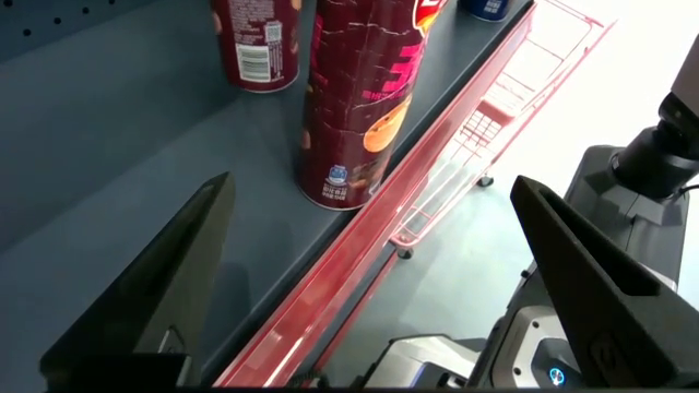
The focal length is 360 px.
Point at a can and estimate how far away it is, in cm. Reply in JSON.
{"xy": [369, 32], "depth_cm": 15.5}
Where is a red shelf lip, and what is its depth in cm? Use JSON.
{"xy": [268, 360], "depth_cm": 22.0}
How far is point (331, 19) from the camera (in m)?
0.158
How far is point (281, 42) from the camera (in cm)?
27.8
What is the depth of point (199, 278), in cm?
9.5
